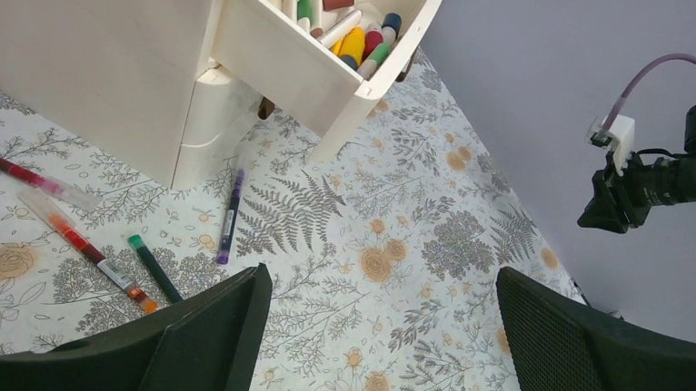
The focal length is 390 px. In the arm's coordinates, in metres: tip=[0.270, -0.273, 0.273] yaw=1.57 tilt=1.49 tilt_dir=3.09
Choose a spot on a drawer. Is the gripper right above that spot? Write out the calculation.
Drawer: at (263, 49)
Spot straight below the gripper: (225, 388)
Error right in the picture ≈ -0.060 m (measured in the arm's xy plane; from this camera angle, the point appears right of the landing spot)
Error up in the picture ≈ 0.178 m
Picture right, in the arm's axes = (cos(yaw), sin(yaw)) = (cos(1.57), sin(1.57)) = (0.001, 1.000)
Picture up, in the arm's axes = (-sin(yaw), cos(yaw)) = (-1.000, 0.001)
Move = error right × picture right + error up × picture up = -0.060 × (0.001, 1.000) + 0.178 × (-1.000, 0.001) = (-0.178, -0.060) m
Goal = tip + move = (0.270, -0.273) + (-0.178, -0.060) = (0.092, -0.333) m
Length of the move = √((-0.178)² + (-0.060)²) = 0.188 m
Lined up (within 0.02 m)? 0.188 ≥ 0.02, so no
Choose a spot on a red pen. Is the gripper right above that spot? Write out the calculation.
Red pen: at (35, 200)
Spot straight below the gripper: (225, 388)
Error right in the picture ≈ -0.184 m
Error up in the picture ≈ 0.126 m
Picture right, in the arm's axes = (cos(yaw), sin(yaw)) = (cos(1.57), sin(1.57)) = (0.001, 1.000)
Picture up, in the arm's axes = (-sin(yaw), cos(yaw)) = (-1.000, 0.001)
Move = error right × picture right + error up × picture up = -0.184 × (0.001, 1.000) + 0.126 × (-1.000, 0.001) = (-0.126, -0.184) m
Goal = tip + move = (0.270, -0.273) + (-0.126, -0.184) = (0.144, -0.457) m
Length of the move = √((-0.126)² + (-0.184)²) = 0.223 m
Lined up (within 0.02 m)? 0.223 ≥ 0.02, so no
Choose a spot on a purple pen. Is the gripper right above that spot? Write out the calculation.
Purple pen: at (242, 165)
Spot straight below the gripper: (225, 388)
Error right in the picture ≈ -0.036 m (measured in the arm's xy plane; from this camera angle, the point appears right of the landing spot)
Error up in the picture ≈ 0.236 m
Picture right, in the arm's axes = (cos(yaw), sin(yaw)) = (cos(1.57), sin(1.57)) = (0.001, 1.000)
Picture up, in the arm's axes = (-sin(yaw), cos(yaw)) = (-1.000, 0.001)
Move = error right × picture right + error up × picture up = -0.036 × (0.001, 1.000) + 0.236 × (-1.000, 0.001) = (-0.236, -0.036) m
Goal = tip + move = (0.270, -0.273) + (-0.236, -0.036) = (0.034, -0.309) m
Length of the move = √((-0.236)² + (-0.036)²) = 0.239 m
Lined up (within 0.02 m)? 0.239 ≥ 0.02, so no
